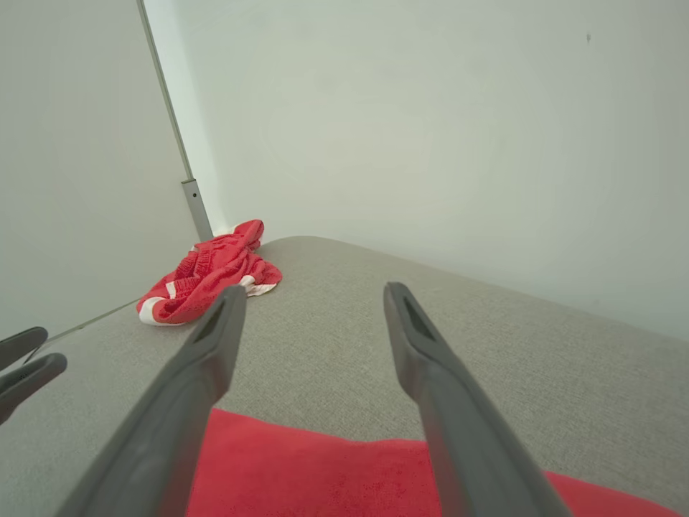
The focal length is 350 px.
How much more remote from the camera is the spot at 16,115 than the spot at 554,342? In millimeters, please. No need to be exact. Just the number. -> 466
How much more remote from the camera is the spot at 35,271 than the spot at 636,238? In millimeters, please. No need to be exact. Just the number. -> 402
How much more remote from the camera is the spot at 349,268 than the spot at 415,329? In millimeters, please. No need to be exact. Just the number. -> 384
